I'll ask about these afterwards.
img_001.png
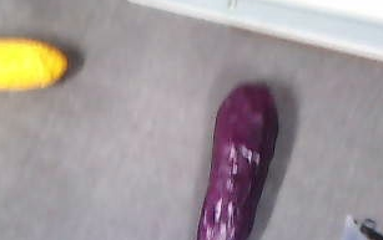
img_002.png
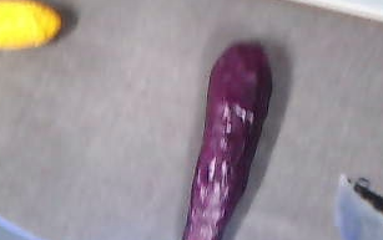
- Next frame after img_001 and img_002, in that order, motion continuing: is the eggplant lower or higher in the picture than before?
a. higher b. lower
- a.
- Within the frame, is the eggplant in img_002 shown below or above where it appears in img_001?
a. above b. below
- a.
